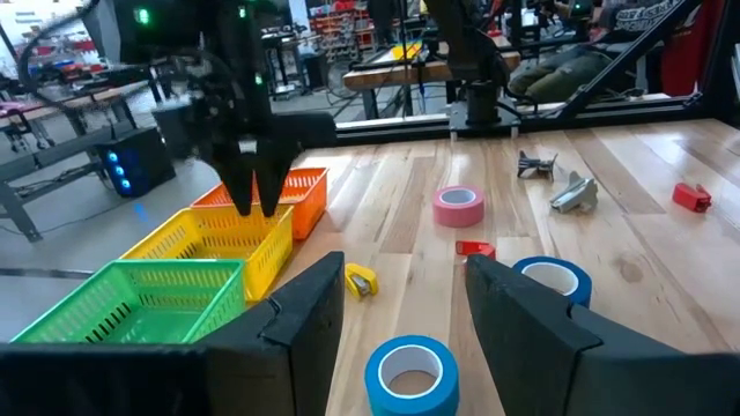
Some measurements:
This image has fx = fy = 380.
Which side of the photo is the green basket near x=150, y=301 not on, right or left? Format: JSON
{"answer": "right"}

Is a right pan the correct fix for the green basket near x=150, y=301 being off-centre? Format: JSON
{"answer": "no"}

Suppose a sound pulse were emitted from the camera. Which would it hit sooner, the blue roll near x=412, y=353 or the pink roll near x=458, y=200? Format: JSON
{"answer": "the blue roll"}

